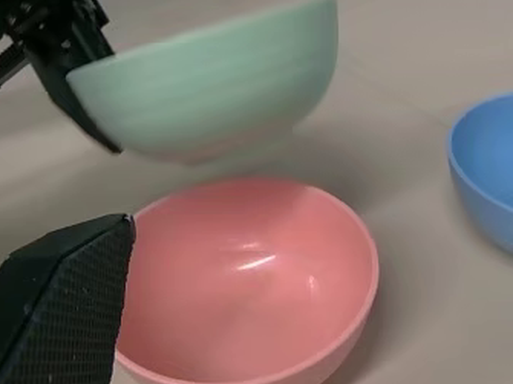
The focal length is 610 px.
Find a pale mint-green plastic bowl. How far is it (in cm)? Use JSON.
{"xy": [209, 92], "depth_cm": 25.6}
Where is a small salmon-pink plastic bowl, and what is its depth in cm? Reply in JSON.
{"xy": [253, 283], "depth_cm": 31.4}
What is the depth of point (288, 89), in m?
0.272
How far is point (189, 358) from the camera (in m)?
0.280
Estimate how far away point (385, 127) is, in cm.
43.8
